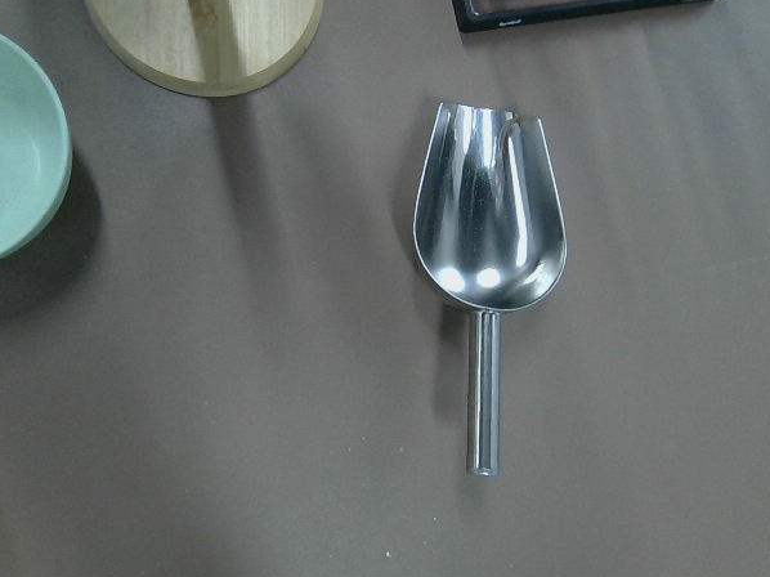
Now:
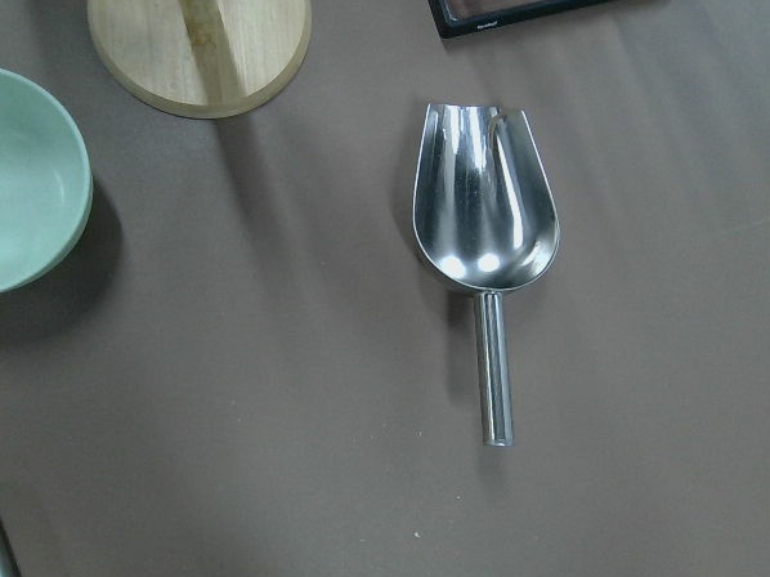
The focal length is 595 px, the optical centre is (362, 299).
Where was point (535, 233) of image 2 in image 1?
[540, 251]
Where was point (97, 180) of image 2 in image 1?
[78, 153]
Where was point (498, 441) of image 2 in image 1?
[483, 470]
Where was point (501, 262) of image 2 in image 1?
[502, 278]
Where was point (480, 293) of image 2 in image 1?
[478, 311]
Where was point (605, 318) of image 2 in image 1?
[604, 344]
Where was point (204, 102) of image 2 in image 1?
[200, 78]
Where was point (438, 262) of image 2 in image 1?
[436, 273]
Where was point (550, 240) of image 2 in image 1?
[555, 260]
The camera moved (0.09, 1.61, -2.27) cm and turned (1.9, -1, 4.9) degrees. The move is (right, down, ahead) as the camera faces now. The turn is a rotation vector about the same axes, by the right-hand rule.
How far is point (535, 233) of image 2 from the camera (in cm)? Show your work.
In image 1: (540, 251)
Lens distortion: small
Corrected for the turn = (540, 251) rotated by (-1.9, 1, -4.9) degrees = (547, 255)
Shift in y = 255 - 233 = 22 px
Pixels from centre = 255 - 299 = -44 px
Depth = (focal length * move down - pixels from centre * move ahead) / shift = (595 * 1.61 - (-44) * (-2.27)) / 22 = (957.95 - 99.88) / 22 = 858.07 / 22 = 39.0 cm
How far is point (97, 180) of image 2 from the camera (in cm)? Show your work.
In image 1: (78, 153)
Lens distortion: small
Corrected for the turn = (78, 153) rotated by (-1.9, 1, -4.9) degrees = (82, 199)
Shift in y = 199 - 180 = 19 px
Pixels from centre = 199 - 299 = -100 px
Depth = (focal length * move down - pixels from centre * move ahead) / shift = (595 * 1.61 - (-100) * (-2.27)) / 19 = (957.95 - 227) / 19 = 730.95 / 19 = 38.5 cm
